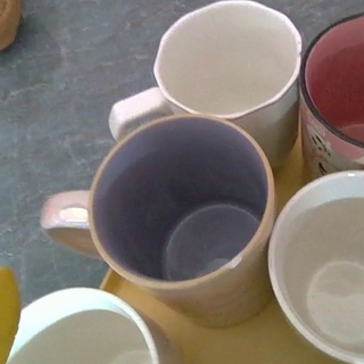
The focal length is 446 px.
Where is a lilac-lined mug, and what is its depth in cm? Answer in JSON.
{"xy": [181, 207], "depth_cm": 29.5}
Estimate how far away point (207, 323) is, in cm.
26.1
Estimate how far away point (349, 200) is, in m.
0.218
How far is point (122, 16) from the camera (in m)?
0.450
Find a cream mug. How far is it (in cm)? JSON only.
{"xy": [226, 63], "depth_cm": 27.5}
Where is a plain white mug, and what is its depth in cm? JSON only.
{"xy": [85, 354], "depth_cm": 23.7}
